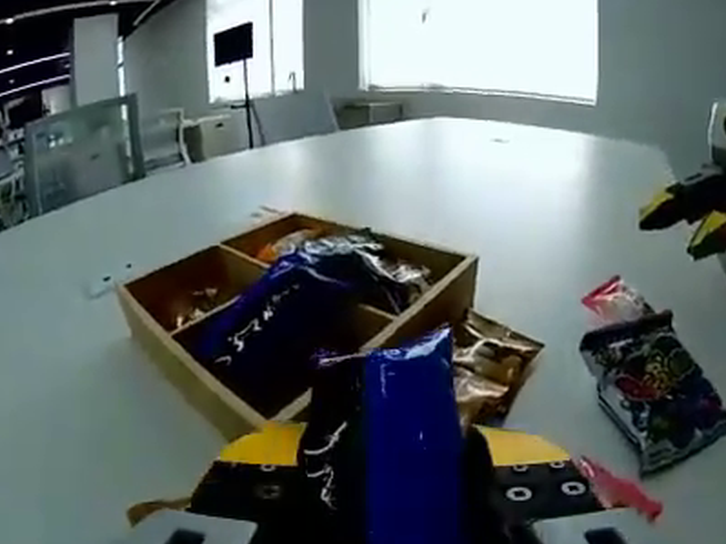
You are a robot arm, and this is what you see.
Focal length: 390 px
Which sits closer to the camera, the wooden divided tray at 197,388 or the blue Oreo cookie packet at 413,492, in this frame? the blue Oreo cookie packet
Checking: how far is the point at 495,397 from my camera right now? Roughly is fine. I'd say 196 mm.
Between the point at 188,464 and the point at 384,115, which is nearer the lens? The point at 188,464, it seems.
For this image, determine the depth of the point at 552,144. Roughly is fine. I'd say 1079 mm.
